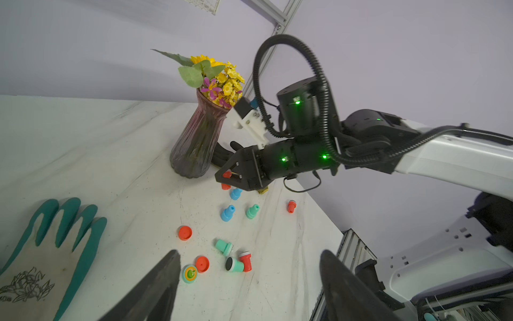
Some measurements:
The remaining forward travel before the fingers are even with the glove at <43, 272> is 3 inches.
Relative to the gripper, the glove at <43, 272> is on the left.
On the wrist cam picture, the glove at <43, 272> is away from where the fingers aim, vertically, by 6 inches down.
